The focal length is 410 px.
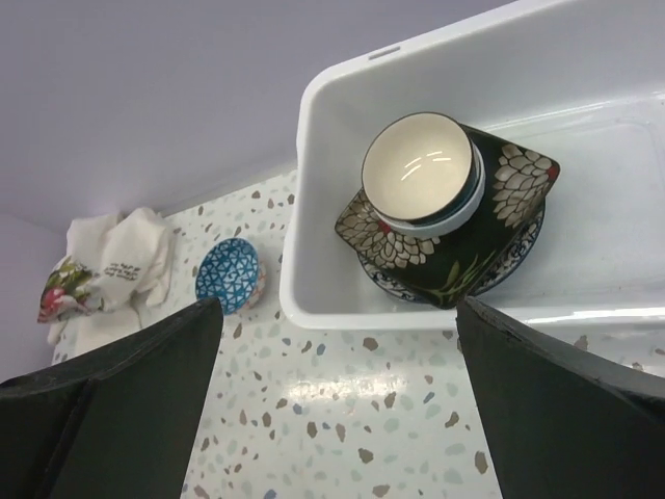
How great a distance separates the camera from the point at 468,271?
415 millimetres

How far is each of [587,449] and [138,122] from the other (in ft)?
2.195

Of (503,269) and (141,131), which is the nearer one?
(503,269)

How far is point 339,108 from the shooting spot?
1.671 feet

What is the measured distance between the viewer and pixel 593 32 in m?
0.397

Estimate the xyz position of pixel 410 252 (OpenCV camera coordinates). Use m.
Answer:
(0.079, -0.004, 0.464)

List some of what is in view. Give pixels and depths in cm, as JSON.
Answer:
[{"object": "cream bowl", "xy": [421, 171], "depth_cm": 39.1}, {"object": "dark floral square plate", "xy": [498, 235], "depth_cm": 41.5}, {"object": "blue-patterned plate", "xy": [387, 279], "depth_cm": 46.5}]

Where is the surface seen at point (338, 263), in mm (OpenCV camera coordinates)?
(-3, 9, 491)

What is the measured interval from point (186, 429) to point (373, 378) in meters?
0.399

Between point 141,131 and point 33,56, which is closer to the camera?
point 33,56

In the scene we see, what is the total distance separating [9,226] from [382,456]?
2.845ft

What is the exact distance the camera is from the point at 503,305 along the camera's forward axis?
448 millimetres

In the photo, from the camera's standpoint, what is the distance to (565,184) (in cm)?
46.1

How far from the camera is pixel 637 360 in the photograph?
1.247 ft

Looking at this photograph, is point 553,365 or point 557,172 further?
point 557,172

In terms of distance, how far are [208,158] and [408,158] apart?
40.9 cm

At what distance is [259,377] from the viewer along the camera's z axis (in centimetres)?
57.0

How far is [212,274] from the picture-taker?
625mm
